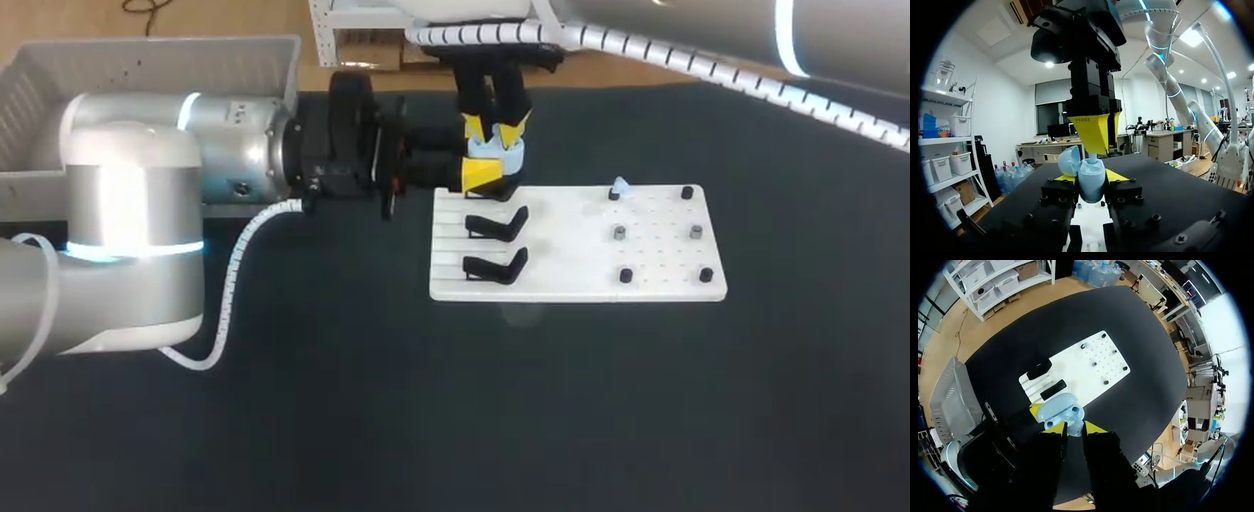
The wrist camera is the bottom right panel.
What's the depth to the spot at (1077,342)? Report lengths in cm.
31.1
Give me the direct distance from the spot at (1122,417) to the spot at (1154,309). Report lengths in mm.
1626
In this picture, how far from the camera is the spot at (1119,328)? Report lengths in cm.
34.2
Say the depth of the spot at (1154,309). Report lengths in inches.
40.8
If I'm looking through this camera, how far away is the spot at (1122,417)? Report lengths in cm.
31.6
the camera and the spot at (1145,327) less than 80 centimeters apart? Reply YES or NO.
YES
